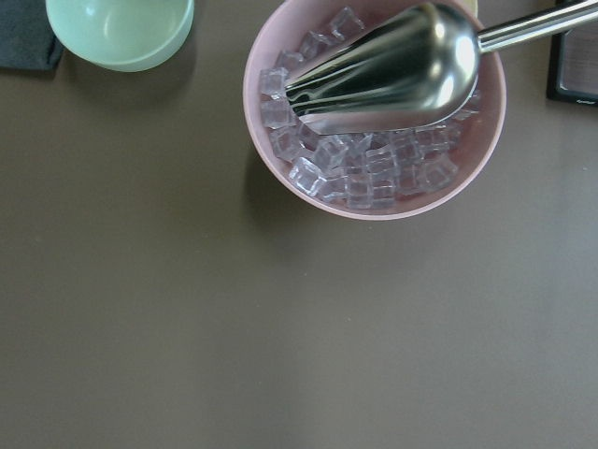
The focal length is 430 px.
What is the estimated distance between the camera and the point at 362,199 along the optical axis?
37.2cm

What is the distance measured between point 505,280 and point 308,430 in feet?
0.767

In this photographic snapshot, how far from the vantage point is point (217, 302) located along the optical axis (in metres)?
0.414

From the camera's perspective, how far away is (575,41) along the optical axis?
427 mm

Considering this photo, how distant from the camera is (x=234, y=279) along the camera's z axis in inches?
16.37

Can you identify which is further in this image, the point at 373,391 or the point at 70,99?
the point at 70,99

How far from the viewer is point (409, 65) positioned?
315 millimetres

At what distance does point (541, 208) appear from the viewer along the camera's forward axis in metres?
0.418

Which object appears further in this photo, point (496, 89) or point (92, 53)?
point (92, 53)

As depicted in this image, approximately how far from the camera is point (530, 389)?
0.402m

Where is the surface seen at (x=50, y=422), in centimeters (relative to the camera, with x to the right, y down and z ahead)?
(-23.5, 18.7, 40.5)

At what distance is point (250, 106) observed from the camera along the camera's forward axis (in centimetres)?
33.9

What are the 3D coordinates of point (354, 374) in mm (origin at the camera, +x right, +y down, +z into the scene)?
(51, 142, 406)

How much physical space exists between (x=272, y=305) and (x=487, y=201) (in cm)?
23.1

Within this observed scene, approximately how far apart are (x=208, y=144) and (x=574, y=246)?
368 mm

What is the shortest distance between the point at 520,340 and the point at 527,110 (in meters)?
0.223

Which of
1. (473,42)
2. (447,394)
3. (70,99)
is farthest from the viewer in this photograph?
(70,99)

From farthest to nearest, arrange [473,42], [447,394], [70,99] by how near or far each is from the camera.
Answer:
1. [70,99]
2. [447,394]
3. [473,42]

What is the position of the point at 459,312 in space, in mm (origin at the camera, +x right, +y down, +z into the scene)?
(151, 85, 410)

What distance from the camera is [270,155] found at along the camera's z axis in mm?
351

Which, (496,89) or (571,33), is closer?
(496,89)

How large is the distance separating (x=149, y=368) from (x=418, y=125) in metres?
0.326

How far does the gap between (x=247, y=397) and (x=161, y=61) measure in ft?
1.095
